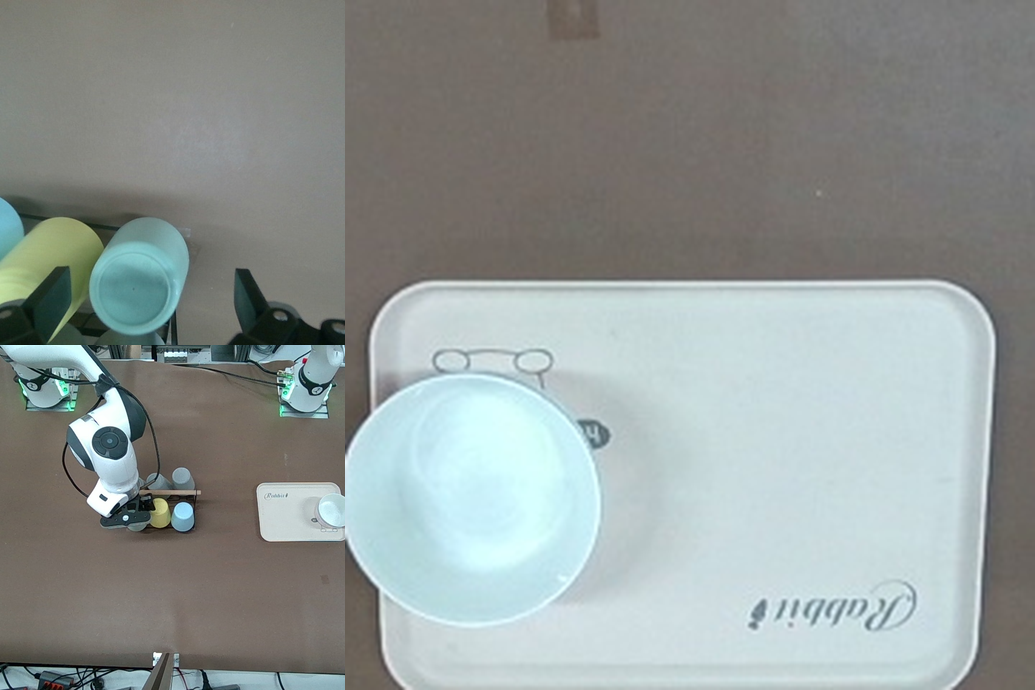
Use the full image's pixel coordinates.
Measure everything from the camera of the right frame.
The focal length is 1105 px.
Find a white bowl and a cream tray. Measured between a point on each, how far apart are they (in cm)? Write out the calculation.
White bowl: at (474, 501), depth ≈ 54.4 cm
Cream tray: at (812, 532), depth ≈ 56.2 cm
Difference across the image ≈ 17.1 cm
Depth difference = 56.2 − 54.4 = 1.8 cm
Total distance = √(difference across the image² + depth difference²) = √(17.1² + 1.8²) = 17.2 cm
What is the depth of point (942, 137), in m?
0.529
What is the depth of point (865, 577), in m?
0.565
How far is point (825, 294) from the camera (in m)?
0.541
